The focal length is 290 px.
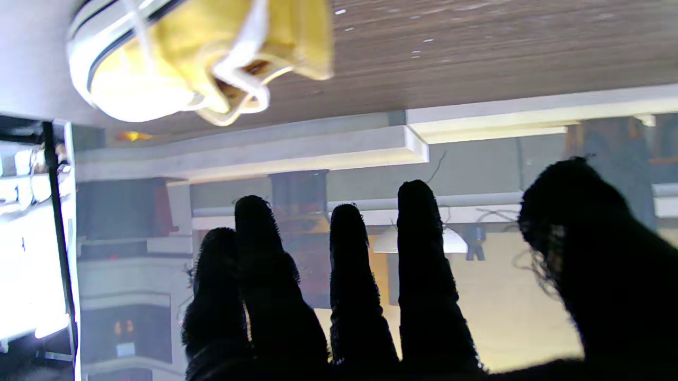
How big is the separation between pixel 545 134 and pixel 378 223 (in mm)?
296

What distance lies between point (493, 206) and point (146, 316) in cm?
69.8

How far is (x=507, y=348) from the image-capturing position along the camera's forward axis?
0.478m

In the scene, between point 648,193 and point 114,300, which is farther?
point 114,300

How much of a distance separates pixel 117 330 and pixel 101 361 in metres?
0.078

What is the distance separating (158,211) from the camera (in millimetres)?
581

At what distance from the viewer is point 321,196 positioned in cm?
52.8

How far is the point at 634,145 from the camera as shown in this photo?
427 millimetres

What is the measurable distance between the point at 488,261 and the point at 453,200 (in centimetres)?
11.7

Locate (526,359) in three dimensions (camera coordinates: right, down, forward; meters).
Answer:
(0.315, 0.272, 0.473)

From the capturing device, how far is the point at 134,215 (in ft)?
1.929

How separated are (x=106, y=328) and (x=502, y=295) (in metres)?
0.774

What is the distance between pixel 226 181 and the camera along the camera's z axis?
55.5cm

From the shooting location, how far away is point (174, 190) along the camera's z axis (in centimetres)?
57.5

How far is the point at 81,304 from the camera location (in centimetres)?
60.4

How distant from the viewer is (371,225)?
515 millimetres

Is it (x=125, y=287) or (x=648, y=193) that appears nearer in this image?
(x=648, y=193)

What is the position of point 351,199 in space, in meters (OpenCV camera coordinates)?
(0.028, 0.008, 0.519)

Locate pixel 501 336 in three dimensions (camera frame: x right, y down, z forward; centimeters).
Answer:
(27.6, 23.6, 48.0)

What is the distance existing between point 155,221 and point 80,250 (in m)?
0.189
